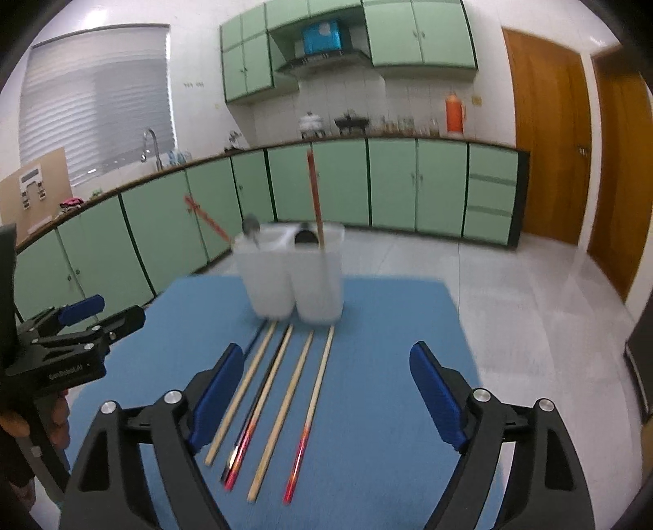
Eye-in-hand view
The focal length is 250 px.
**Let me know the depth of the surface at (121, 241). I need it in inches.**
41.9 inches

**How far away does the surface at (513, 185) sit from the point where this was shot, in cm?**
130.1 centimetres

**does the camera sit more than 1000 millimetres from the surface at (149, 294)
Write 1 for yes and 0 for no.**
1

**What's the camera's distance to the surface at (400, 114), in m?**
1.851 metres

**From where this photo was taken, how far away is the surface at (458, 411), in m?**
0.064 metres

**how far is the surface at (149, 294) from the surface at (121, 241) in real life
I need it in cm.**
39.7 centimetres

